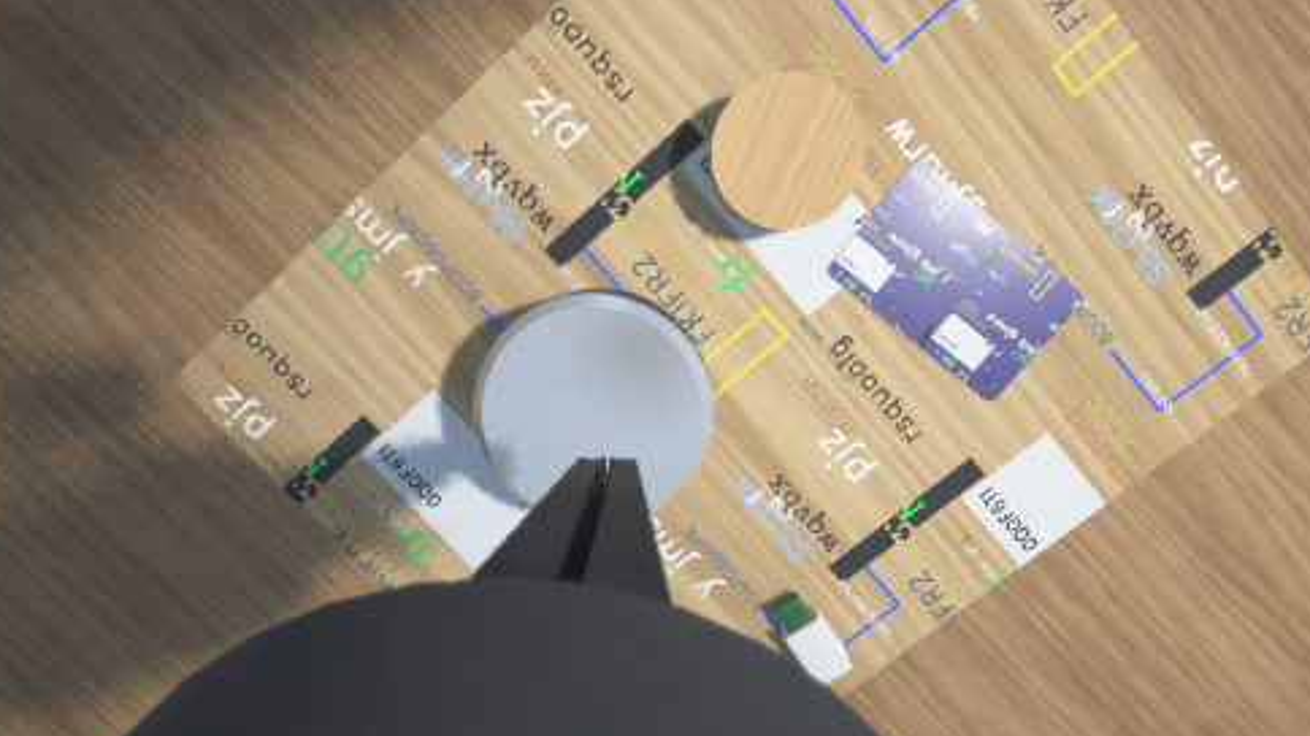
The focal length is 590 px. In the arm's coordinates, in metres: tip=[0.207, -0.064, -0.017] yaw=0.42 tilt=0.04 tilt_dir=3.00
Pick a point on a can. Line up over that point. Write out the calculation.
Can: pixel (594, 393)
Where the gripper would land: (625, 414)
Error right in the picture ≈ -0.010 m
Error up in the picture ≈ 0.007 m
Picture right, in the arm's axes = (cos(yaw), sin(yaw)) = (cos(0.42), sin(0.42)) = (0.913, 0.408)
Picture up, in the arm's axes = (-sin(yaw), cos(yaw)) = (-0.408, 0.913)
Move = error right × picture right + error up × picture up = -0.010 × (0.913, 0.408) + 0.007 × (-0.408, 0.913) = (-0.012, 0.002) m
Goal = tip + move = (0.207, -0.064) + (-0.012, 0.002) = (0.195, -0.062) m
Length of the move = √((-0.012)² + 0.002²) = 0.012 m
Lined up before the move (within 0.02 m)? 0.012 < 0.02, so yes
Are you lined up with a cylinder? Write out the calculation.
Cylinder: pixel (786, 152)
Where the gripper would land: (625, 414)
Error right in the picture ≈ 0.053 m
Error up in the picture ≈ 0.090 m
Picture right, in the arm's axes = (cos(yaw), sin(yaw)) = (cos(0.42), sin(0.42)) = (0.913, 0.408)
Picture up, in the arm's axes = (-sin(yaw), cos(yaw)) = (-0.408, 0.913)
Move = error right × picture right + error up × picture up = 0.053 × (0.913, 0.408) + 0.090 × (-0.408, 0.913) = (0.012, 0.104) m
Goal = tip + move = (0.207, -0.064) + (0.012, 0.104) = (0.219, 0.040) m
Length of the move = √(0.012² + 0.104²) = 0.105 m
Lined up (within 0.02 m)? 0.105 ≥ 0.02, so no
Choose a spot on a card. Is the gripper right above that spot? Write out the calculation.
Card: pixel (954, 282)
Where the gripper would land: (625, 414)
Error right in the picture ≈ 0.124 m
Error up in the picture ≈ 0.045 m
Picture right, in the arm's axes = (cos(yaw), sin(yaw)) = (cos(0.42), sin(0.42)) = (0.913, 0.408)
Picture up, in the arm's axes = (-sin(yaw), cos(yaw)) = (-0.408, 0.913)
Move = error right × picture right + error up × picture up = 0.124 × (0.913, 0.408) + 0.045 × (-0.408, 0.913) = (0.095, 0.092) m
Goal = tip + move = (0.207, -0.064) + (0.095, 0.092) = (0.302, 0.028) m
Length of the move = √(0.095² + 0.092²) = 0.132 m
Lined up (within 0.02 m)? 0.132 ≥ 0.02, so no
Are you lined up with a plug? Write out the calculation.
Plug: pixel (810, 639)
Where the gripper would land: (625, 414)
Error right in the picture ≈ 0.075 m
Error up in the picture ≈ -0.101 m
Picture right, in the arm's axes = (cos(yaw), sin(yaw)) = (cos(0.42), sin(0.42)) = (0.913, 0.408)
Picture up, in the arm's axes = (-sin(yaw), cos(yaw)) = (-0.408, 0.913)
Move = error right × picture right + error up × picture up = 0.075 × (0.913, 0.408) + (-0.101) × (-0.408, 0.913) = (0.110, -0.062) m
Goal = tip + move = (0.207, -0.064) + (0.110, -0.062) = (0.317, -0.126) m
Length of the move = √(0.110² + (-0.062)²) = 0.126 m
Lined up (within 0.02 m)? 0.126 ≥ 0.02, so no
